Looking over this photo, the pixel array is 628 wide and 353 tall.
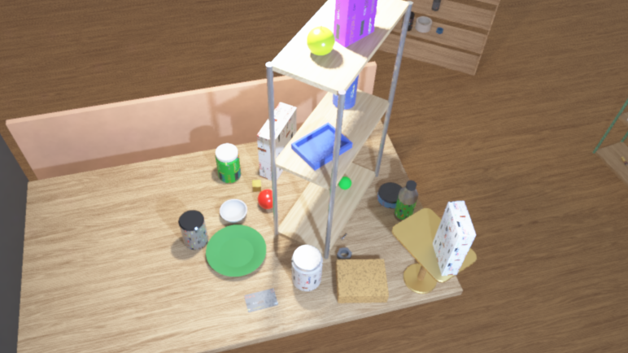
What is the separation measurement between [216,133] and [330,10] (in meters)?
0.845

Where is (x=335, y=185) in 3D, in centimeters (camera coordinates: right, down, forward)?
(5.3, 2.1, 133.4)

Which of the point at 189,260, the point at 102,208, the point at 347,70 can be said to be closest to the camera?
the point at 347,70

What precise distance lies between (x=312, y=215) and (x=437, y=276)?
468 mm

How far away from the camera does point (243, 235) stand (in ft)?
5.375

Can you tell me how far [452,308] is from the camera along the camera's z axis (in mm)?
2375

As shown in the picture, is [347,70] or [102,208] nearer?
[347,70]

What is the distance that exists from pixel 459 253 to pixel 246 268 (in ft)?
1.998

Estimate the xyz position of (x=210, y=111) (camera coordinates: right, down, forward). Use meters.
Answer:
(-0.363, -0.226, 1.901)

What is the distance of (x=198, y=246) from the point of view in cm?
159.2

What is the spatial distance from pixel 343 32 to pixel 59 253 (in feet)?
3.473

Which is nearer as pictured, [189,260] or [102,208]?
[189,260]

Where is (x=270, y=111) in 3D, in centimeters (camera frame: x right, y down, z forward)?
(-10.0, -15.0, 124.9)

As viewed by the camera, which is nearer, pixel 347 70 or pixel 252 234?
pixel 347 70

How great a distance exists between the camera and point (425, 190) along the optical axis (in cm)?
278.2

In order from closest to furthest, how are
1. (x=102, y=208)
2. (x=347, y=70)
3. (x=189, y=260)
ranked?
(x=347, y=70)
(x=189, y=260)
(x=102, y=208)

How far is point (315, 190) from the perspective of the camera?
1.748 m

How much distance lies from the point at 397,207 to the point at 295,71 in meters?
0.678

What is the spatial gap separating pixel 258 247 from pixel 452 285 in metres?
0.573

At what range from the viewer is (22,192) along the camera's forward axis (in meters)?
1.677

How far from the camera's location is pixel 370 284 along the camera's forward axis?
1.509m

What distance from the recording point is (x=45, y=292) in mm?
1506

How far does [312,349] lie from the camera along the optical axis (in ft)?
7.339
